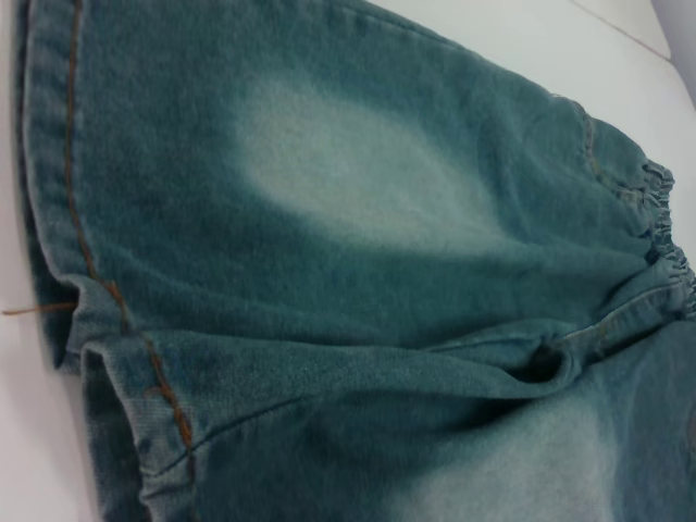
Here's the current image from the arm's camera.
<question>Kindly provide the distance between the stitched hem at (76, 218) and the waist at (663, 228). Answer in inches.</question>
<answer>18.2in.</answer>
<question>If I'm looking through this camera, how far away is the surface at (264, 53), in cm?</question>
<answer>29.5cm.</answer>
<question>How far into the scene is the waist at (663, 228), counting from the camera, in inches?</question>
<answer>20.6in.</answer>
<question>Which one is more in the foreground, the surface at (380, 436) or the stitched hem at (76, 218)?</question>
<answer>The stitched hem at (76, 218).</answer>
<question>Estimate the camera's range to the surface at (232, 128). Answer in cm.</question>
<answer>26.6cm.</answer>
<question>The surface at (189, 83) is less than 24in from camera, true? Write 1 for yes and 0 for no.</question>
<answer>1</answer>
